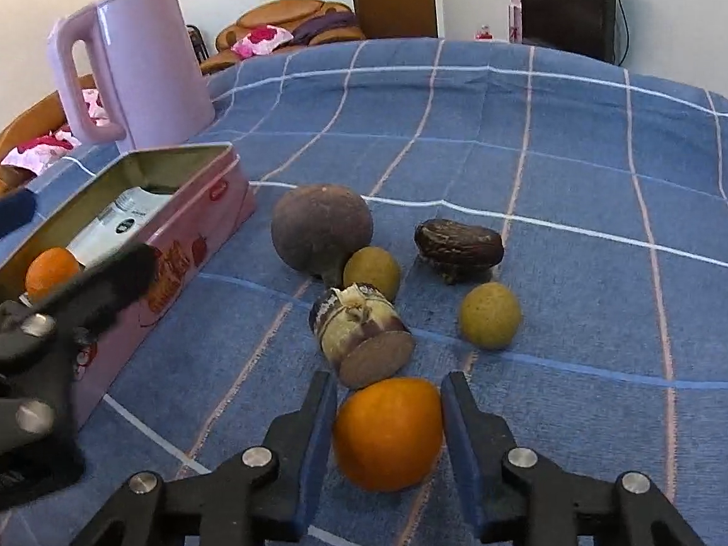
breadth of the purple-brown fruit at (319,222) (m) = 0.044
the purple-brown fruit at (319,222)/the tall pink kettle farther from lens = tall pink kettle
